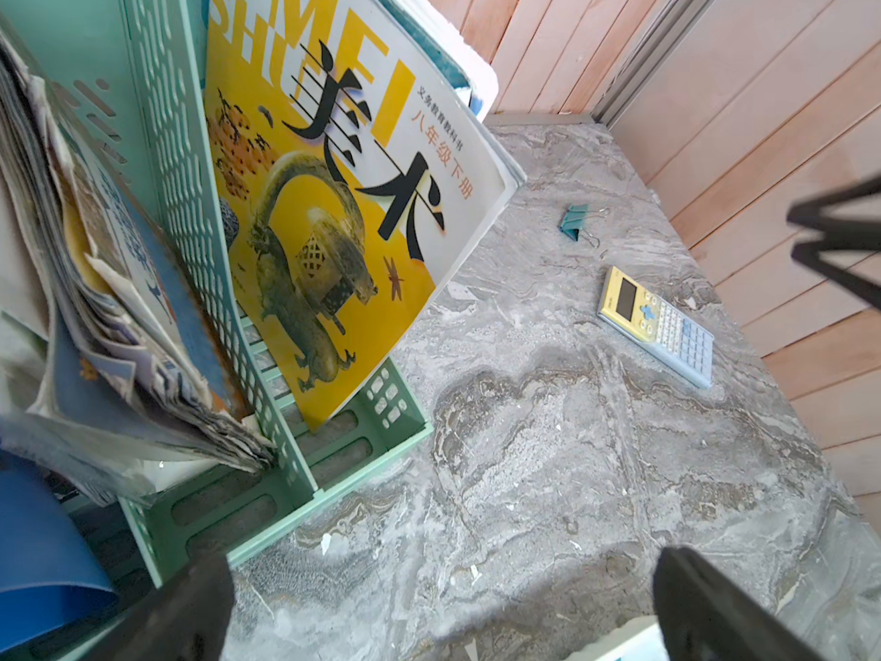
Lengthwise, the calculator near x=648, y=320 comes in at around 16.1 cm.
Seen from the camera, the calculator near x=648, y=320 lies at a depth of 54.4 cm.
